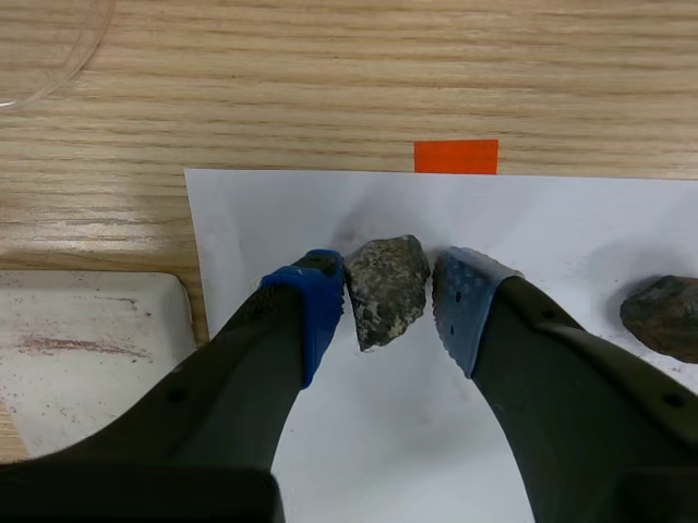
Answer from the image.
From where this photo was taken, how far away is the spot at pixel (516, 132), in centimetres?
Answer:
It's about 10.3 centimetres away.
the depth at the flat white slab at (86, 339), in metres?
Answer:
Looks like 0.121 metres.
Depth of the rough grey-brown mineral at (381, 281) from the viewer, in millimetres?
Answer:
It's about 122 millimetres away.
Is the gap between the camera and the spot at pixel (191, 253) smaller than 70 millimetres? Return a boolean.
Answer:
false
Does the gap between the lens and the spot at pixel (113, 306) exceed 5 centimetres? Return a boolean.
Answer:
true
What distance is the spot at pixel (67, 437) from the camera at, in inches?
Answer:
I'd estimate 5.5 inches.
